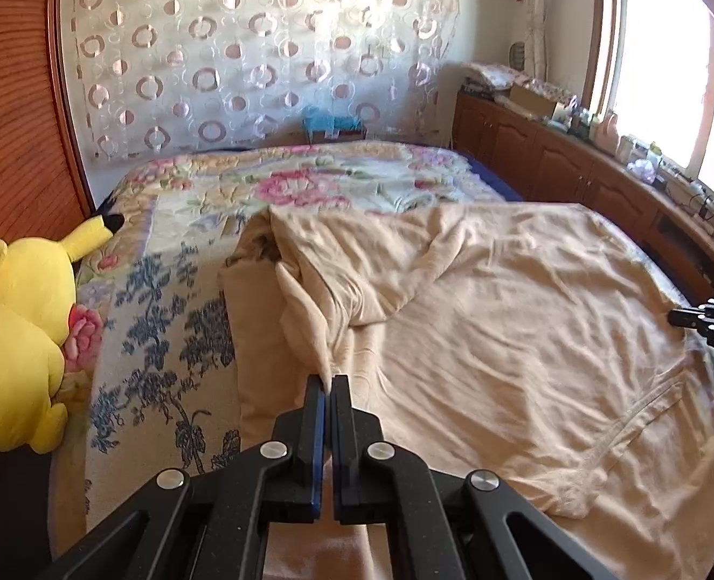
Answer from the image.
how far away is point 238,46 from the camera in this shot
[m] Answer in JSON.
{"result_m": 1.32}

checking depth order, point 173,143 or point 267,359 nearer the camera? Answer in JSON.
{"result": "point 267,359"}

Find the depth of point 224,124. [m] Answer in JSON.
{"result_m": 1.58}

